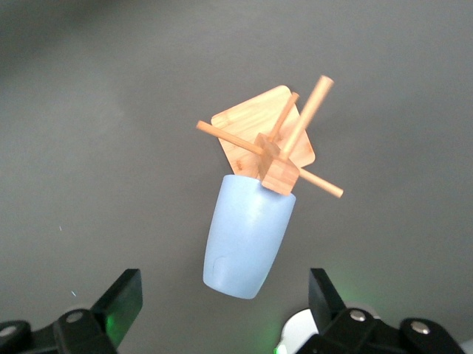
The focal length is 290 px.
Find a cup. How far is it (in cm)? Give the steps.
Location: (252, 214)
Endpoints: (228, 294), (260, 185)
Size in pixels = √((260 − 228)² + (294 − 185)²) = 114 px
Physical size ≈ 9.9 cm
Depth = focal length × physical size / size in pixels = 290 × 9.9 / 114 = 25.2 cm
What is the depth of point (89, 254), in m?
0.63
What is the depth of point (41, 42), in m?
0.53
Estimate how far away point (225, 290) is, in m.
0.25
